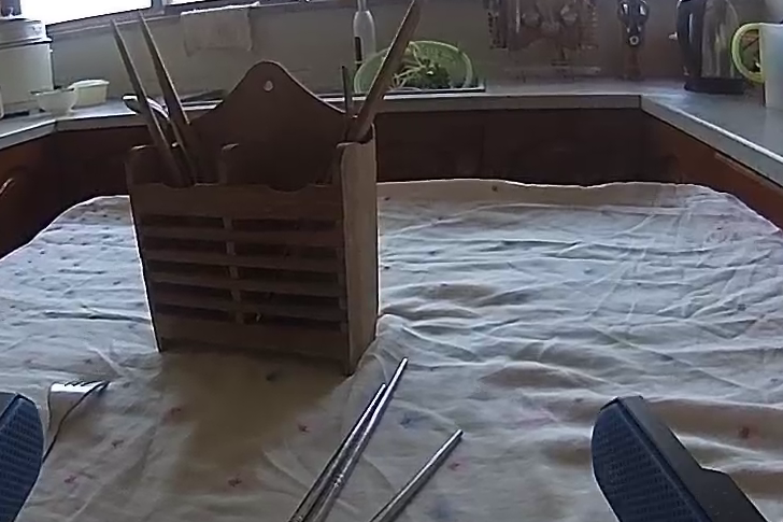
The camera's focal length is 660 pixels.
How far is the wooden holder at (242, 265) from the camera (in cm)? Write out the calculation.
Physical size ≈ 15.2 cm
Opposite edges: (142, 263), (377, 254)
Apparent size = √((377 − 142)² + (263 − 254)²) = 235 px
Distance = focal length × physical size / apparent size = 660 × 15.2 / 235 = 42.7 cm
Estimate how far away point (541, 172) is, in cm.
137.3
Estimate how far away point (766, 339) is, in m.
0.352
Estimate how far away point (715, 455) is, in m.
0.257
